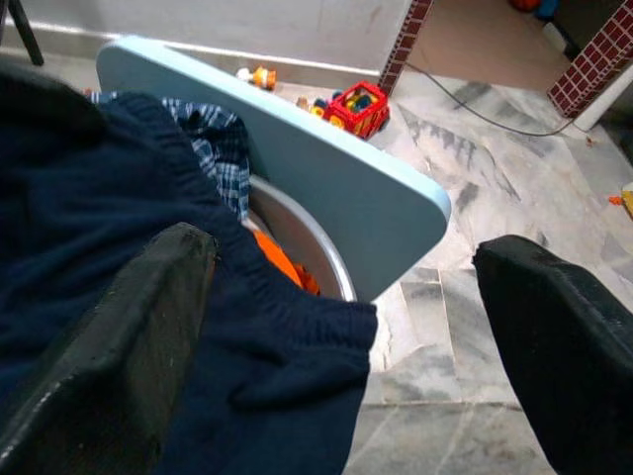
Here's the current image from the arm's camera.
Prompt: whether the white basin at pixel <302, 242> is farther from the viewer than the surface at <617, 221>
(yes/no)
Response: No.

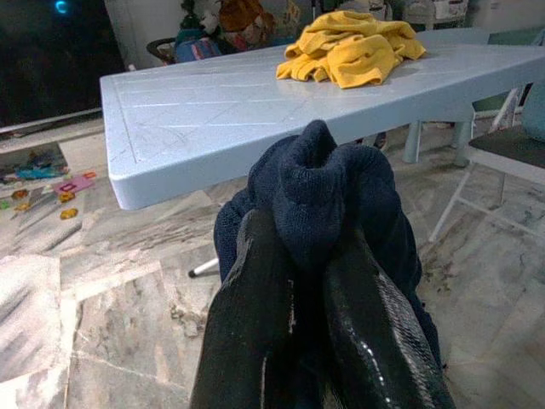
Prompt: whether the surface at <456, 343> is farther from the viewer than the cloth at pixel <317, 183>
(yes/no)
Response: Yes.

